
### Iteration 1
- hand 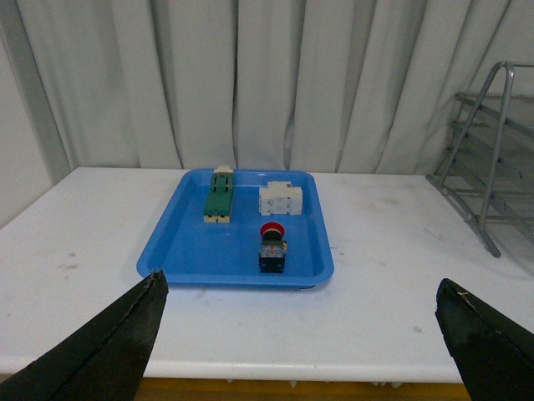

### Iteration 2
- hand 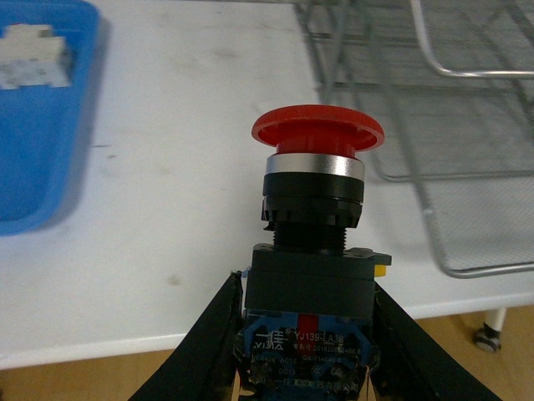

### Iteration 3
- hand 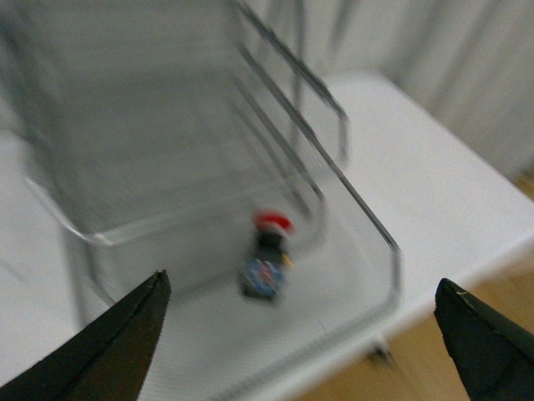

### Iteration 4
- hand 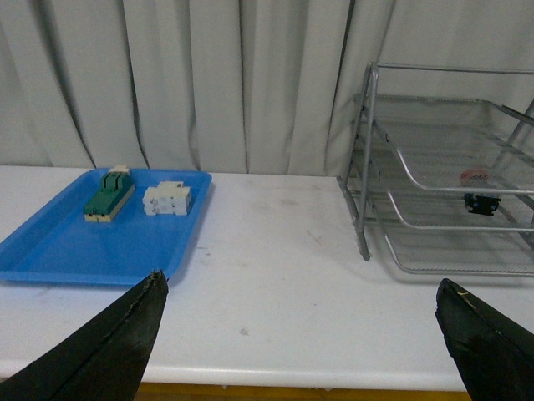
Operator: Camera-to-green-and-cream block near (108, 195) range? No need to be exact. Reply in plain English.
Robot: In camera coordinates, the green-and-cream block near (108, 195) has a depth of 59 cm.
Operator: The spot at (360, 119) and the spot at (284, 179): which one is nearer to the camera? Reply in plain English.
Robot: From the camera's viewpoint, the closer of the spot at (360, 119) and the spot at (284, 179) is the spot at (360, 119).
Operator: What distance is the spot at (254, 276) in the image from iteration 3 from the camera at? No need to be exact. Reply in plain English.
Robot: From the lens, the spot at (254, 276) in the image from iteration 3 is about 39 cm away.
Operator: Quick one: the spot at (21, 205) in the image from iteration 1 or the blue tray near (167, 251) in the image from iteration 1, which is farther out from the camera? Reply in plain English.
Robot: Of the blue tray near (167, 251) in the image from iteration 1 and the spot at (21, 205) in the image from iteration 1, the one sitting further away is the spot at (21, 205) in the image from iteration 1.
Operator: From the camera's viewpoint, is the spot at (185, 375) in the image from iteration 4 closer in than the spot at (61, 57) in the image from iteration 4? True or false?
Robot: True
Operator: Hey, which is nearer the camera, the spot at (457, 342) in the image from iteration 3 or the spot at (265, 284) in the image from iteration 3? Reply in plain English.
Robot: In the depth comparison of the spot at (457, 342) in the image from iteration 3 and the spot at (265, 284) in the image from iteration 3, the closer one is the spot at (457, 342) in the image from iteration 3.
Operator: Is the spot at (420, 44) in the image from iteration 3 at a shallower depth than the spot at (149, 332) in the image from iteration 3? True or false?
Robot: False
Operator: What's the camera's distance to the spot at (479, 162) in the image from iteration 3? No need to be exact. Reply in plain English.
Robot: Looking through the camera, the spot at (479, 162) in the image from iteration 3 is about 67 cm away.
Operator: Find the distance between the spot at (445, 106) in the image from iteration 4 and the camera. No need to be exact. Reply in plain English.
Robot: Seen from the camera, the spot at (445, 106) in the image from iteration 4 lies at a depth of 64 cm.
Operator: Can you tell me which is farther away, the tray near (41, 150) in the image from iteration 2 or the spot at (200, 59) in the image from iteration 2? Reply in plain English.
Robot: Given the tray near (41, 150) in the image from iteration 2 and the spot at (200, 59) in the image from iteration 2, the farther one from the lens is the spot at (200, 59) in the image from iteration 2.
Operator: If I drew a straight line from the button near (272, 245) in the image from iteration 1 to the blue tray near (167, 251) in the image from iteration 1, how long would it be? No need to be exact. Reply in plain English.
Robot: The 3D distance between the button near (272, 245) in the image from iteration 1 and the blue tray near (167, 251) in the image from iteration 1 comes to 16 cm.
